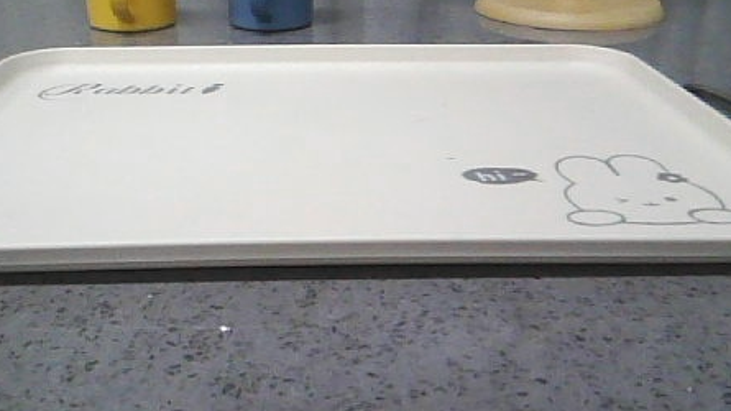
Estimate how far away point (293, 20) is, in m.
0.62
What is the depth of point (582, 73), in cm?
50.3
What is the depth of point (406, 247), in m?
0.27
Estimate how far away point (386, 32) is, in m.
0.79
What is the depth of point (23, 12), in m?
0.78
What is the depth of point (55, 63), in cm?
50.2
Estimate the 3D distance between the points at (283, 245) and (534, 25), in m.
0.43
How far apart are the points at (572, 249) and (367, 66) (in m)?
0.27
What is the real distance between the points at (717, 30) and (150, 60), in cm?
57.2
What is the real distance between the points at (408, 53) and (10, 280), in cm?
30.7
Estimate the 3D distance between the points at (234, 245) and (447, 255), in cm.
7.1
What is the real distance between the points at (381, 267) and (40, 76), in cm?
31.0
